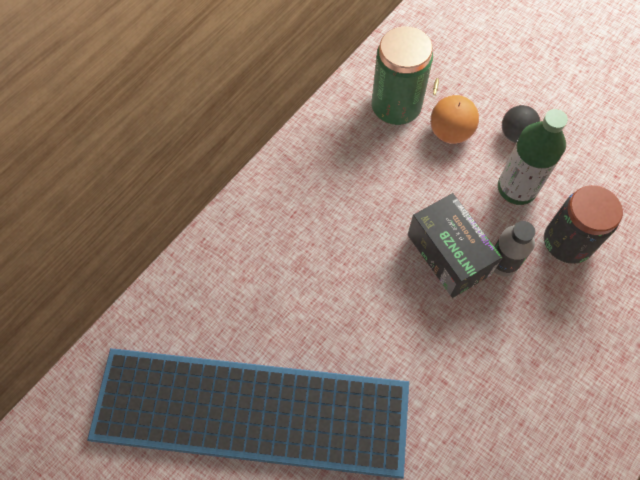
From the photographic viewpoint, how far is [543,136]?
891mm

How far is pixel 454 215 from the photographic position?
94.7cm

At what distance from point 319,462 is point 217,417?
6.00 inches

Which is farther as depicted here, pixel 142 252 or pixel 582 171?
pixel 142 252

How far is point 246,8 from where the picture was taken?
1.23m

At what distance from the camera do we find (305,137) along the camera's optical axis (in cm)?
109.1

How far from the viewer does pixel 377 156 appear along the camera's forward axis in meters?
1.07

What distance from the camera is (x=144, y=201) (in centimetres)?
133.8

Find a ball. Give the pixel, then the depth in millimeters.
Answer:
(518, 121), 1033 millimeters

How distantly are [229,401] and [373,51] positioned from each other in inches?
26.17

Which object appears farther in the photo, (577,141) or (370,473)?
(577,141)

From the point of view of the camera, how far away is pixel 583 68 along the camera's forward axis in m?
1.14

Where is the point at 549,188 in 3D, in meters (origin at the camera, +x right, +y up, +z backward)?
(0.373, 0.084, -1.047)

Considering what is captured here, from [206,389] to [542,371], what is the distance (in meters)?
0.48

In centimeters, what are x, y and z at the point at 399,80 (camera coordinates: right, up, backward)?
(12.2, 24.4, -98.5)

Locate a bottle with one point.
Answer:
(514, 247)

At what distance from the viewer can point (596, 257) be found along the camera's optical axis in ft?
3.27

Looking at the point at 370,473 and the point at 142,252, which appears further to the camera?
the point at 142,252

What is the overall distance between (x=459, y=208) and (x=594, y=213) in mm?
185
